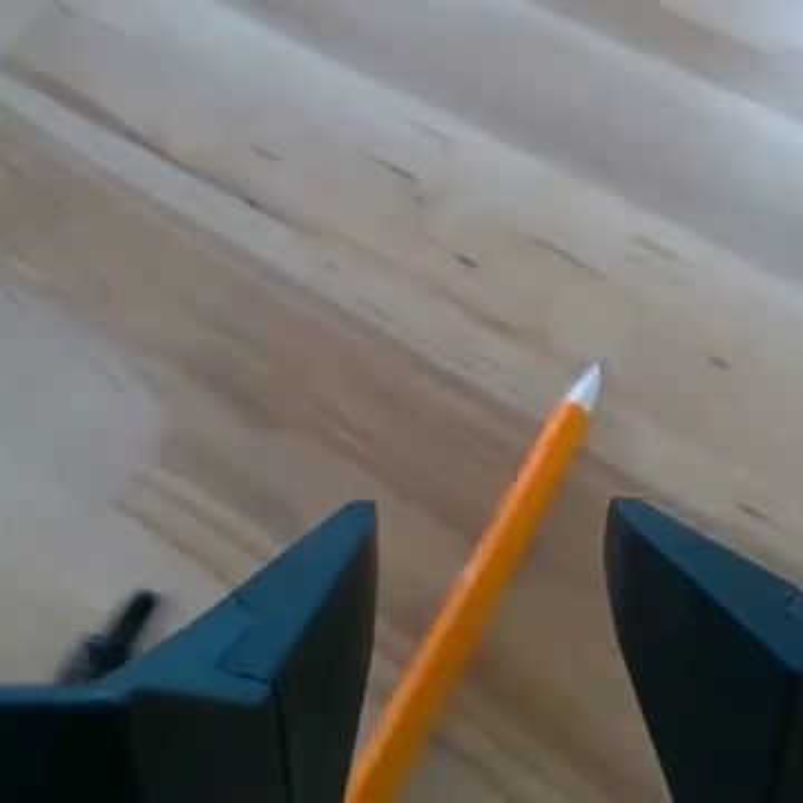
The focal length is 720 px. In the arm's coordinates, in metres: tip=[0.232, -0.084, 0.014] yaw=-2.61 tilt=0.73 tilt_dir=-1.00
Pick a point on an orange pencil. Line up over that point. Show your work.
Orange pencil: pixel (438, 665)
Spot straight below the gripper: (480, 561)
Error right in the image ~ -0.009 m
Error up in the image ~ -0.019 m
Image right, in the arm's axes = (cos(yaw), sin(yaw)) = (cos(-2.61), sin(-2.61)) = (-0.862, -0.507)
Image up, in the arm's axes = (-sin(yaw), cos(yaw)) = (0.507, -0.862)
Move = error right * image right + error up * image up = -0.009 * (-0.862, -0.507) + (-0.019) * (0.507, -0.862) = (-0.002, 0.021) m
New position = tip + move = (0.232, -0.084) + (-0.002, 0.021) = (0.230, -0.063) m
Distance to move = sqrt((-0.002)**2 + 0.021**2) = 0.021 m
Lined up before moving (within 0.02 m)? 0.021 >= 0.02, so no
